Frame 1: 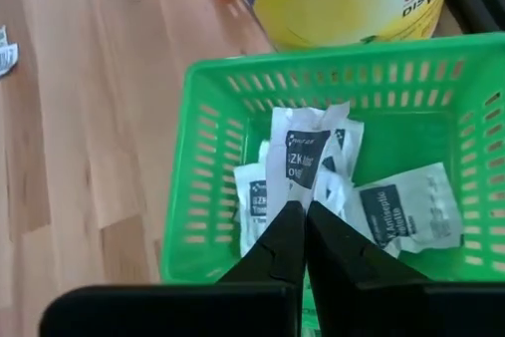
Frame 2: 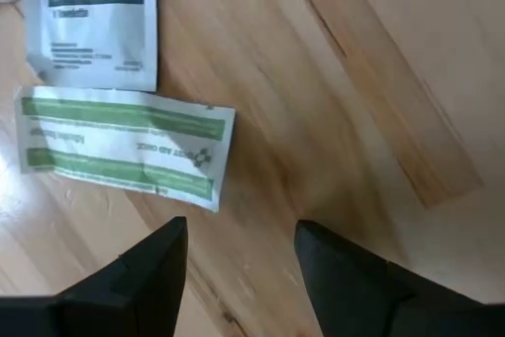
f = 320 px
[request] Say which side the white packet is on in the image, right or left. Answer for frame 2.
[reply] Left
